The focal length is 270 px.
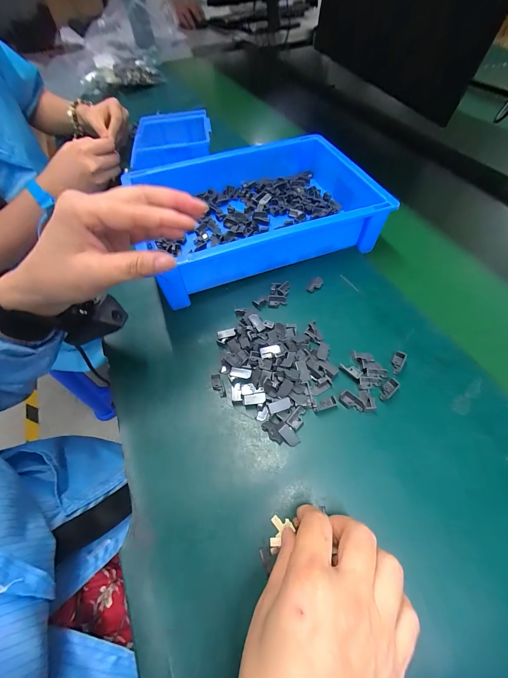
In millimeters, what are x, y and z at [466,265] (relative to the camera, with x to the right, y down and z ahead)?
(255, -88, 321)

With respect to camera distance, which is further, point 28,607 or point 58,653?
point 58,653

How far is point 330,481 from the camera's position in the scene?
0.227m

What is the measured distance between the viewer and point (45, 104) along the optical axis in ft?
1.873

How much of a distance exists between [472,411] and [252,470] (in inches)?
8.12

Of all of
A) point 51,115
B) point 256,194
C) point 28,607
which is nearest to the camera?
point 28,607

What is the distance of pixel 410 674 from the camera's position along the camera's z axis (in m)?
0.171

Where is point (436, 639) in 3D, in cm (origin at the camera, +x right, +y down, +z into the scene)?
(12.0, 19.8, 17.7)

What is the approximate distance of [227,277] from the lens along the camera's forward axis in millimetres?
325

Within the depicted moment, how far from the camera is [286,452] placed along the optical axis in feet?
0.776

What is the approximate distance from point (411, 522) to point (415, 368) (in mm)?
135

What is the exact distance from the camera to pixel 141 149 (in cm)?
41.8

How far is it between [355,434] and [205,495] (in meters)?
0.142

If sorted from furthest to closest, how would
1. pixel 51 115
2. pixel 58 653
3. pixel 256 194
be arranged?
pixel 51 115
pixel 256 194
pixel 58 653

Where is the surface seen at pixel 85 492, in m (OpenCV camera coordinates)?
(-0.188, 0.172, 0.300)

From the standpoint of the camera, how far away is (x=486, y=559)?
0.631ft

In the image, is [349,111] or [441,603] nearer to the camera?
[441,603]

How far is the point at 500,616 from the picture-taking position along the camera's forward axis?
178 millimetres

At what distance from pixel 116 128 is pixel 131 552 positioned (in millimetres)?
656

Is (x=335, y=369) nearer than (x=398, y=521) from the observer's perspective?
No

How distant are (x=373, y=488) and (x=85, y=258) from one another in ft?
0.918

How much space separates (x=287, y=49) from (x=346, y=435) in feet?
4.468

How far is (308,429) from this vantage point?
24.7 cm
